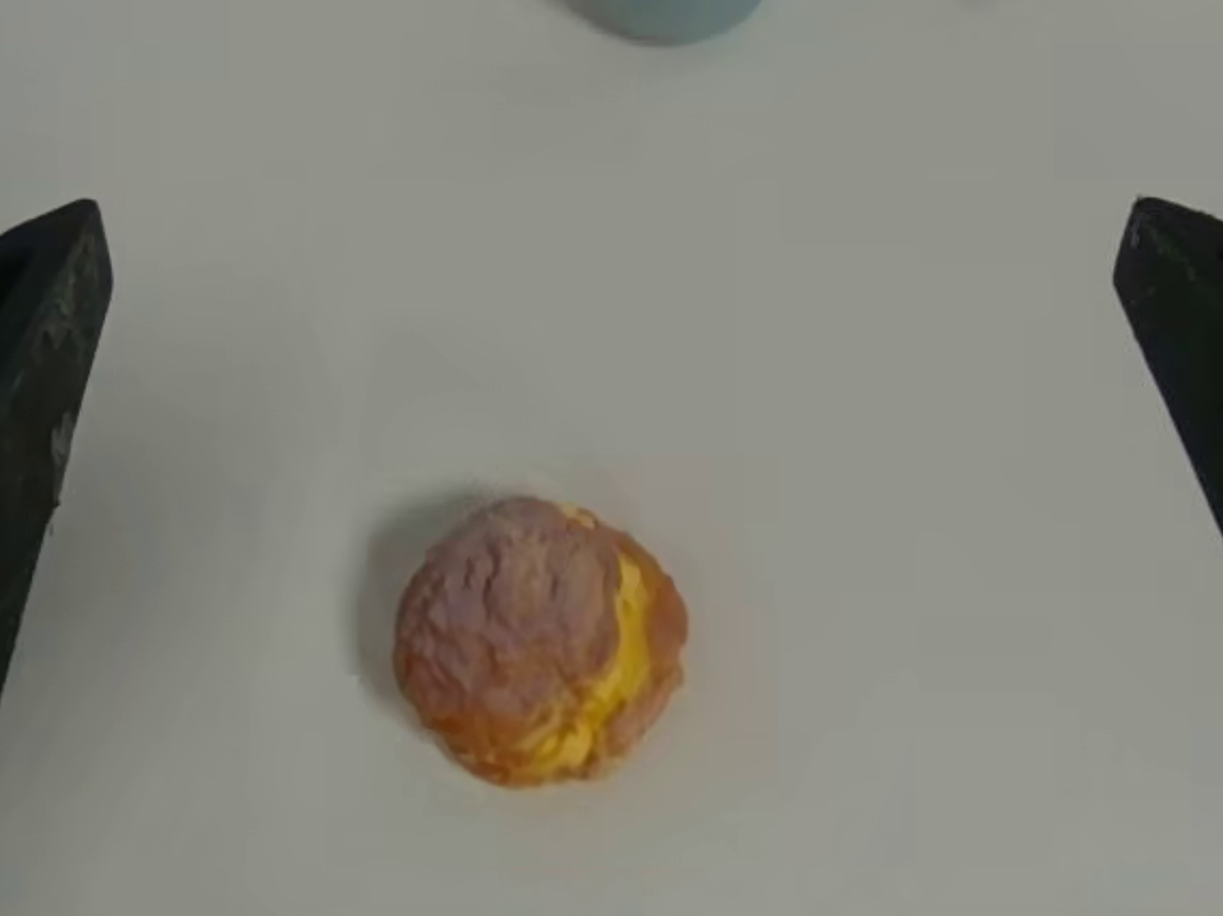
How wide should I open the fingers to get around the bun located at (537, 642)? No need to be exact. Just about 7 cm.
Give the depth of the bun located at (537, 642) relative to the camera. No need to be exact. I'd say 35 cm.
